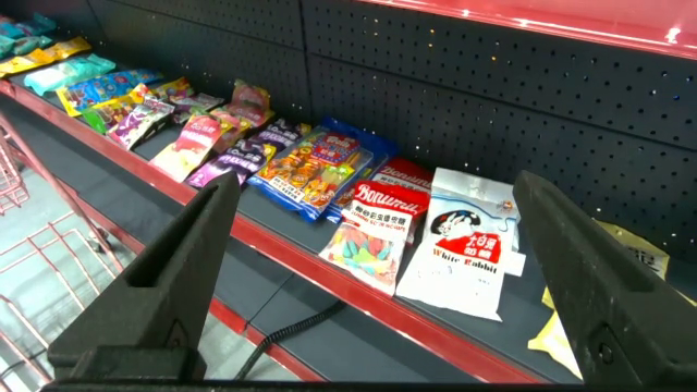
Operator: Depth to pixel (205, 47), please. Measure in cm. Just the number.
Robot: 86
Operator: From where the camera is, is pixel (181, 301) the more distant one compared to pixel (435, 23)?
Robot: No.
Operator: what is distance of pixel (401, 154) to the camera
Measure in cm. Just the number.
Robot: 73
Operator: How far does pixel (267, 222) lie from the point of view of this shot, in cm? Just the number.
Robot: 61
